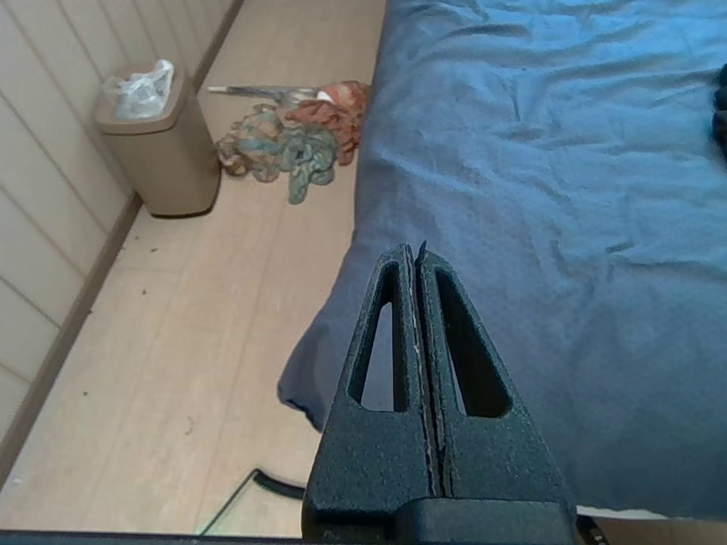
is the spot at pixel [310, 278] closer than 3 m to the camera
Yes.
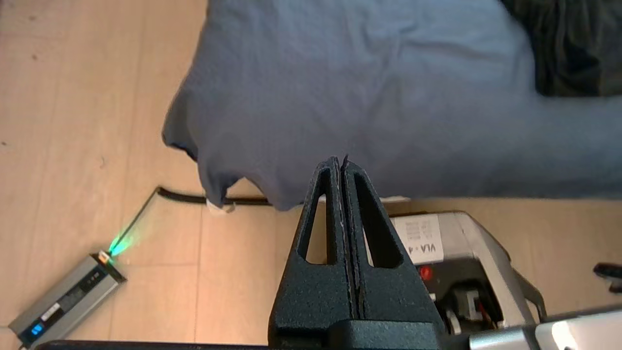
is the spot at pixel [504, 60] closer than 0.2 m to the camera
No.
